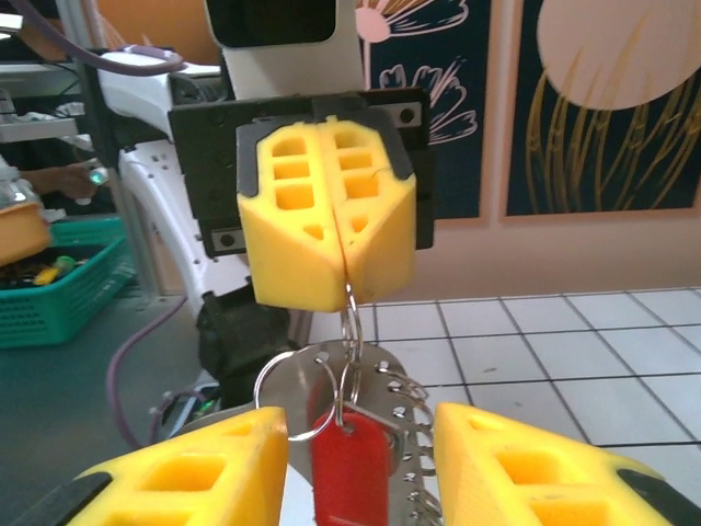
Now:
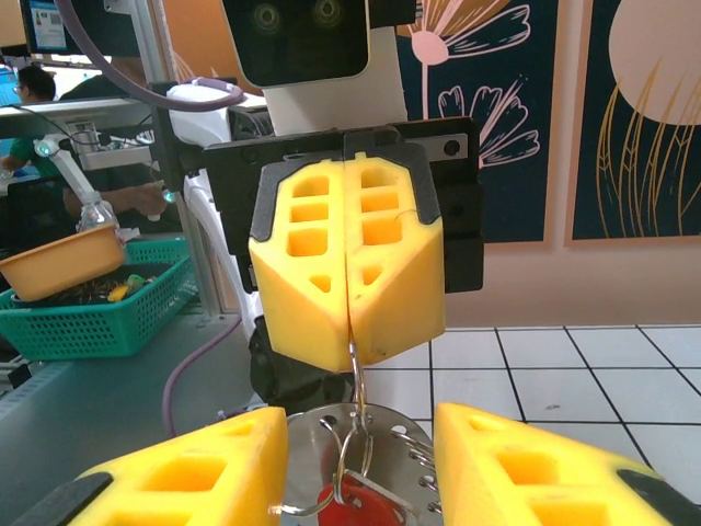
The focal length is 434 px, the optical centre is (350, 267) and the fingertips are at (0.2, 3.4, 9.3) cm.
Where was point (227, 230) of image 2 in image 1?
[192, 193]
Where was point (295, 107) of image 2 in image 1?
[259, 72]
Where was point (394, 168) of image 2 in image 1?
[365, 130]
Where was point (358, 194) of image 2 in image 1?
[335, 154]
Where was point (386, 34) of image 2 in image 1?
[350, 2]
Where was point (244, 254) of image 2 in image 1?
[208, 218]
